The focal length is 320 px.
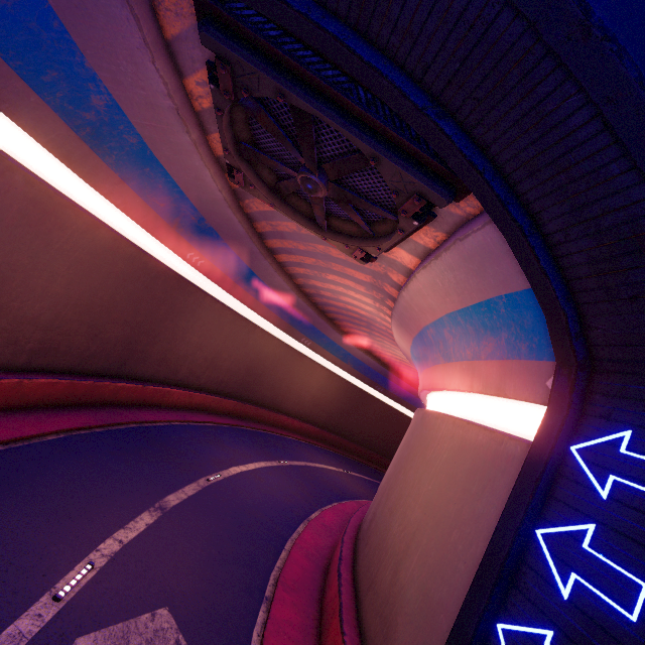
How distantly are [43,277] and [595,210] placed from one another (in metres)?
15.0

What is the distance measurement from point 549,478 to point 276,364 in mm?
26654

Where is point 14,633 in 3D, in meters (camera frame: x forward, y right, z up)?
(5.93, -5.66, -5.71)

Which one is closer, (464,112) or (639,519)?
(639,519)

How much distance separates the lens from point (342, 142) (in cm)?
721

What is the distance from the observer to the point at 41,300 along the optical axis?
37.8 feet

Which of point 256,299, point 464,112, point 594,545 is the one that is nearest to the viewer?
point 594,545

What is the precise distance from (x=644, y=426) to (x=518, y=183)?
155 inches

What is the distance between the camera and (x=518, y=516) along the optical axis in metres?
5.11

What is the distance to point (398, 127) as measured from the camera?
603 centimetres

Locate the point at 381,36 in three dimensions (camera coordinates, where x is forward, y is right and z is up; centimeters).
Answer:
(479, 88, 424)

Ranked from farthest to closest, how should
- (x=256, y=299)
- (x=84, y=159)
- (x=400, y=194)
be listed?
(x=256, y=299)
(x=84, y=159)
(x=400, y=194)

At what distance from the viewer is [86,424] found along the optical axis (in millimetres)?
13695

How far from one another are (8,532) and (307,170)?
1129cm

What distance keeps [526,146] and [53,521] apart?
13.4 metres

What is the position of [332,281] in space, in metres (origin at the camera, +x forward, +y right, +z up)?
(19.83, 0.59, 2.51)

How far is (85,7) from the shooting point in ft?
20.2

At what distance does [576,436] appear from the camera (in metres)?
5.19

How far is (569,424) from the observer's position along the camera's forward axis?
5258 millimetres

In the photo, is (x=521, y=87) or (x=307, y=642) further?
(x=307, y=642)

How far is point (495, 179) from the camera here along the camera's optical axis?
525cm

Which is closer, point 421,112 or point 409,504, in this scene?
point 421,112

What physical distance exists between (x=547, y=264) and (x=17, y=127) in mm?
12863
